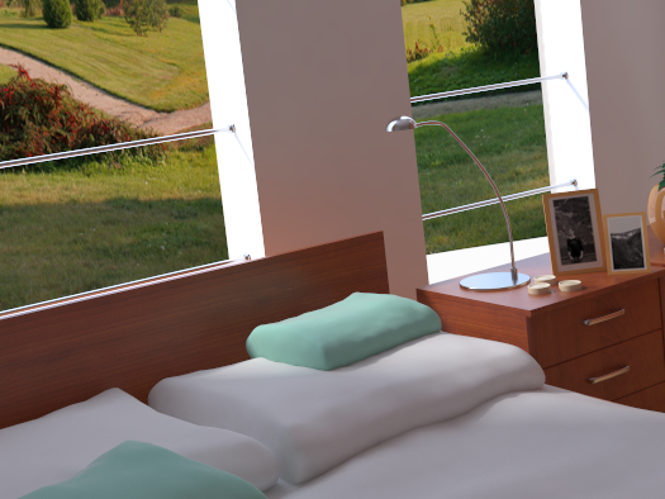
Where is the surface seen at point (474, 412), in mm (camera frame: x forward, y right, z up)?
(2125, 262, -301)

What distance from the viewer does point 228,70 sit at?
2794mm

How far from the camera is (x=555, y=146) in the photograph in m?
3.58

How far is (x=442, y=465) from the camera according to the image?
1.93 meters

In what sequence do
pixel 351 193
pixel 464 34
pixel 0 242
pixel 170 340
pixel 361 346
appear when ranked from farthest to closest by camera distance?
pixel 464 34
pixel 0 242
pixel 351 193
pixel 170 340
pixel 361 346

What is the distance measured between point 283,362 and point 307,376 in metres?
0.15

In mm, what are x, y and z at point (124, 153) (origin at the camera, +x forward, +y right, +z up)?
(4771, -892, 410)

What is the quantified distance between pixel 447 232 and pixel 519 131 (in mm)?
594

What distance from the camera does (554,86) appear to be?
353 cm

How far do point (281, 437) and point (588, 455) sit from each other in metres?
0.51

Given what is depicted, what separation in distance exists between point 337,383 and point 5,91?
288cm

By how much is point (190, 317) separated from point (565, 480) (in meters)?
0.94

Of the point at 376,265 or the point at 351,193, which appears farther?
the point at 351,193

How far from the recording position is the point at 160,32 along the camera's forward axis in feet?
15.7

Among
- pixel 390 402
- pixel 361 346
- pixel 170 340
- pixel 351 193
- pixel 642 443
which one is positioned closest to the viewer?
pixel 642 443

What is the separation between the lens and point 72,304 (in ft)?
7.46

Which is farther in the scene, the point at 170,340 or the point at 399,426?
the point at 170,340

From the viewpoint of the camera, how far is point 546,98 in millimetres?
3569

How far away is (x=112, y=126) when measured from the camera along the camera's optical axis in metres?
4.73

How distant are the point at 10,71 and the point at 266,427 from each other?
297 cm

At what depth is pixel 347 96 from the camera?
2.92m

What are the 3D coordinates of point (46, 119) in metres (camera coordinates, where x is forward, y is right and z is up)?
(4.59, -1.19, 0.54)

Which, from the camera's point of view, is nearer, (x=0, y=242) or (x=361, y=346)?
(x=361, y=346)
